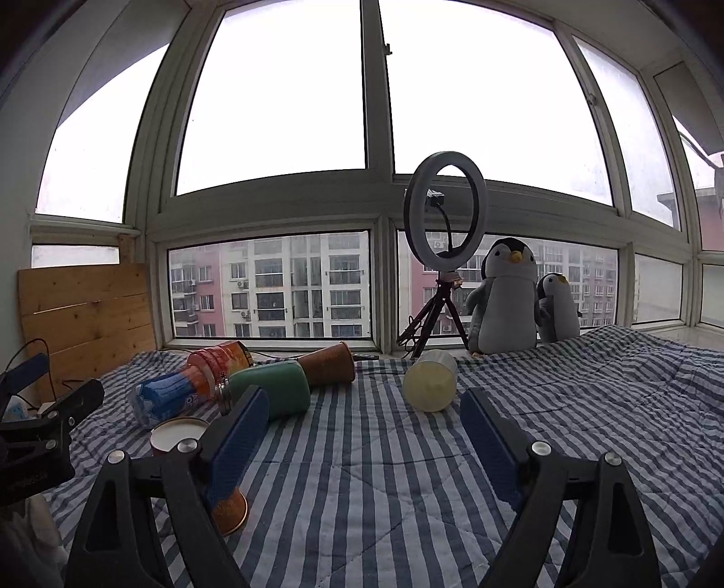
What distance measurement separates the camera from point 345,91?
0.605 m

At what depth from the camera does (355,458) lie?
0.266 meters

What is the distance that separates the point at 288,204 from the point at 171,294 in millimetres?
486

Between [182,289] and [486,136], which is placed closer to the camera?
[486,136]

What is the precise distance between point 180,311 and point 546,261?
1.140 metres

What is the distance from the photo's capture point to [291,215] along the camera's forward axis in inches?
25.08

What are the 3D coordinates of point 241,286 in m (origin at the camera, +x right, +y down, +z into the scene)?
(-0.342, -0.077, 0.736)

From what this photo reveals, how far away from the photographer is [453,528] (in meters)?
0.160

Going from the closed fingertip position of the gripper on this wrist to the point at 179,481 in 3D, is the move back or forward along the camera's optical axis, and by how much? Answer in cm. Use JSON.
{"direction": "back", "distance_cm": 7.7}

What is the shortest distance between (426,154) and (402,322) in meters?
0.459

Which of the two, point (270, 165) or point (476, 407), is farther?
point (270, 165)

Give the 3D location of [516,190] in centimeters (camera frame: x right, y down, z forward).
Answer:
(43.9, -35.3, 65.6)

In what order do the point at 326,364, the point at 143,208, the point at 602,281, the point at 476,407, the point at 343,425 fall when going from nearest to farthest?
1. the point at 476,407
2. the point at 343,425
3. the point at 326,364
4. the point at 143,208
5. the point at 602,281

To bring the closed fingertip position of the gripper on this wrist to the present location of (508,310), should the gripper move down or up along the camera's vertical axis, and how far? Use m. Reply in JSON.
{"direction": "up", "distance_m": 0.045}

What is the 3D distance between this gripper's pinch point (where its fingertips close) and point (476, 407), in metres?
0.054

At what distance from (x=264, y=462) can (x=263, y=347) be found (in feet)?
1.588

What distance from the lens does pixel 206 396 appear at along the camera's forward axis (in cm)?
36.9

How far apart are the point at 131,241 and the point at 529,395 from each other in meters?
1.026

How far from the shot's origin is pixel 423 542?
15.0cm

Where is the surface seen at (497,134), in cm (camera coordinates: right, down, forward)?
(40.1, -53.7, 63.5)

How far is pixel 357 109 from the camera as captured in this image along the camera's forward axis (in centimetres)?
61.6

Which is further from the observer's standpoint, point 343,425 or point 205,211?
point 205,211

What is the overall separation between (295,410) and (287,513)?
0.579 ft

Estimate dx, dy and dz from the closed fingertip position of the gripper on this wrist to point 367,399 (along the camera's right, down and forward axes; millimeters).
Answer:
(5, 93, 281)

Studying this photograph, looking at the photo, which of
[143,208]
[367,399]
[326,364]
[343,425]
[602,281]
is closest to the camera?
[343,425]

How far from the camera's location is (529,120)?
24.47 inches

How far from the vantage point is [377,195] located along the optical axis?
62.7 cm
